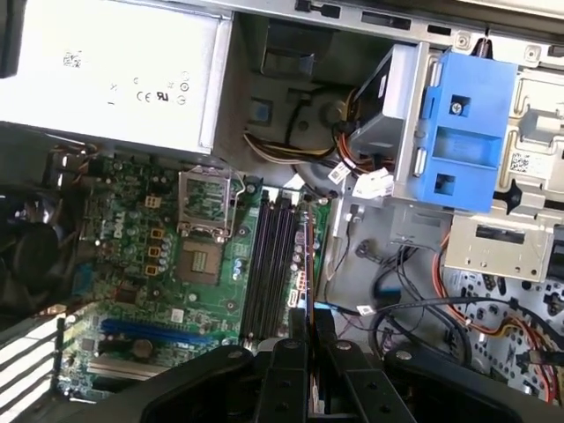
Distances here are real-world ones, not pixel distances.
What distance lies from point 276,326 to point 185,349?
96mm

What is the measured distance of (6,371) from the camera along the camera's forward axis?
0.930 ft

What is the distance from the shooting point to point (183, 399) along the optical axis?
8.9cm

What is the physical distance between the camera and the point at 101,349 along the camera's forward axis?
34.7 cm

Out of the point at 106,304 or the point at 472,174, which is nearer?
the point at 472,174

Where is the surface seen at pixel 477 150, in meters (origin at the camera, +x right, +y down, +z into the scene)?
(0.110, -0.037, 0.195)

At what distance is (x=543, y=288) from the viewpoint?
0.249 metres

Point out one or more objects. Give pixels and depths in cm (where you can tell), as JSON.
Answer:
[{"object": "green motherboard", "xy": [124, 238], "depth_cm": 34.6}, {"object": "metal drive cage", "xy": [493, 252], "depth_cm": 20.0}, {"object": "ram", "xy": [309, 278]}]

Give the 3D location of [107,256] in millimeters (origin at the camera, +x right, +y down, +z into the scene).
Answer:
(-176, 42, 346)

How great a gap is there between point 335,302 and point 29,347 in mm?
289

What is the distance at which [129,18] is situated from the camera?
194 mm

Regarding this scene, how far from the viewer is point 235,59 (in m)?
0.224

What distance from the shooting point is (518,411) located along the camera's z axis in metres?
0.078

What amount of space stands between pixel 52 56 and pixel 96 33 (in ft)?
0.094

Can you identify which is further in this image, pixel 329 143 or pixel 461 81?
pixel 329 143

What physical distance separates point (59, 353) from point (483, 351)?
41.0cm

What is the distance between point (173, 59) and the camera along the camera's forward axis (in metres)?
0.196
